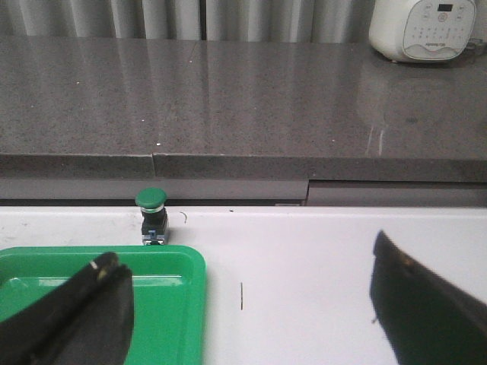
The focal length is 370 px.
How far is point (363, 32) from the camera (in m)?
1.068
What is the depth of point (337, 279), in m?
0.461
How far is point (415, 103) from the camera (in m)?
0.702
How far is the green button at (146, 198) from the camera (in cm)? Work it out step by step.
Physical size ≈ 3.7 cm
Endpoints: (135, 198), (166, 198)
Apparent size = 166 - 135 = 31 px
Distance from the camera = focal length * physical size / apparent size = 370 * 3.7 / 31 = 44.2 cm
